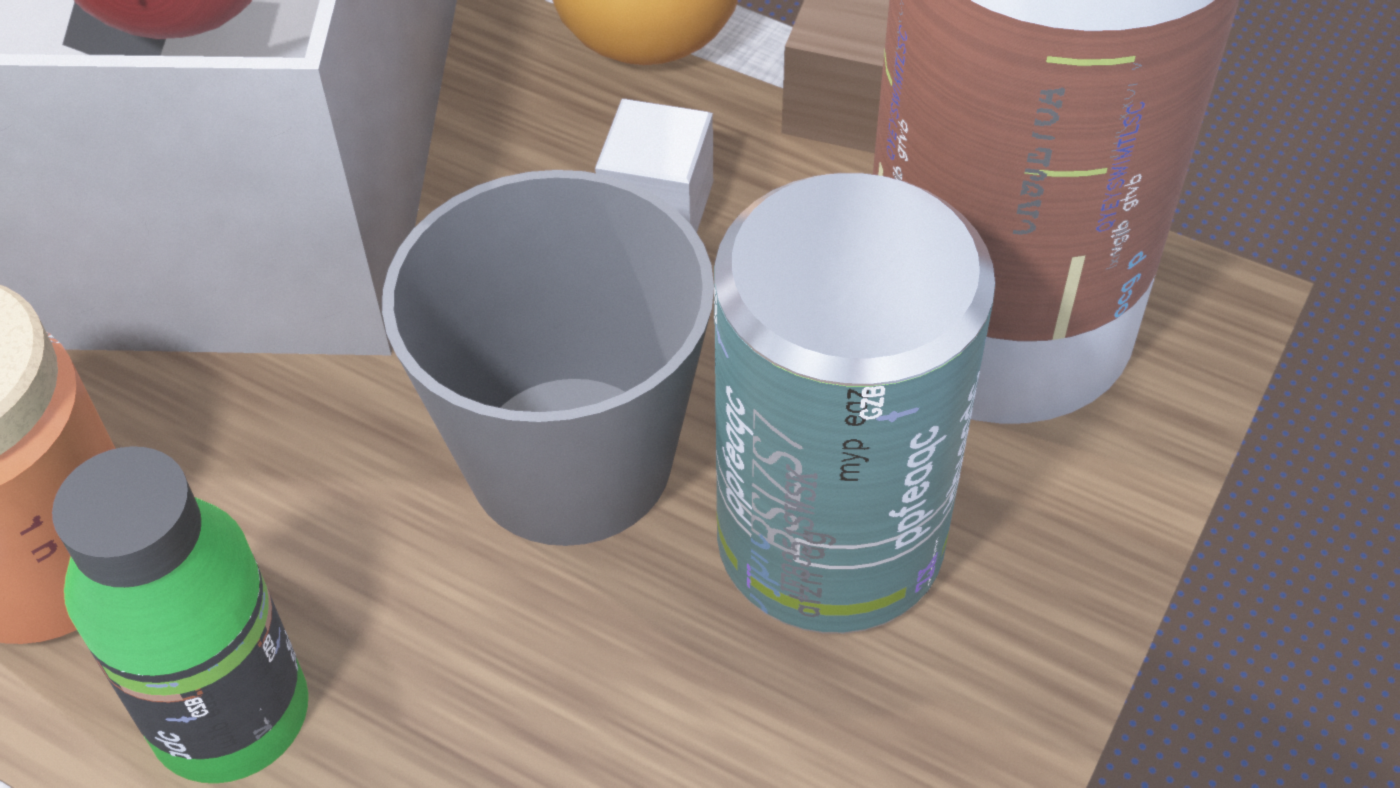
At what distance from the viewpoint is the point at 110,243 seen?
498mm

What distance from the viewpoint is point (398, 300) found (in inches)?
17.73

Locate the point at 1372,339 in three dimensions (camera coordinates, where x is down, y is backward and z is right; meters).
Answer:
(-0.054, -1.656, 0.661)

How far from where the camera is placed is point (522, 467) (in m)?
0.446

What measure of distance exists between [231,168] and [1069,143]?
22.9cm

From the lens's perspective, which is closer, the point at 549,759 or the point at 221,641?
the point at 221,641

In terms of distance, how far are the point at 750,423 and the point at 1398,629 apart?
1224 millimetres

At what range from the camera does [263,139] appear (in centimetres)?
46.2

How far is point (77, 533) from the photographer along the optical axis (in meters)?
0.375

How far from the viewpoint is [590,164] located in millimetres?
587

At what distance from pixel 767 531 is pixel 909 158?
108mm

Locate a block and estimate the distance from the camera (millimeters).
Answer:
[662, 154], 541 millimeters

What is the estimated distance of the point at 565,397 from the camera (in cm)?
52.0

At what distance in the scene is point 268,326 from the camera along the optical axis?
527mm

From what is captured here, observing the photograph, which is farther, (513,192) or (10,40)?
(10,40)

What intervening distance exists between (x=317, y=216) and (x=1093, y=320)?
22.5 cm

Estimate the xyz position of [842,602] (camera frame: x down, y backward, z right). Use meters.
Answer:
(0.056, -0.455, 0.038)

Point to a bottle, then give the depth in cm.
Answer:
(178, 617), 39.0 cm

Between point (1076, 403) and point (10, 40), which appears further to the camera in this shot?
point (10, 40)
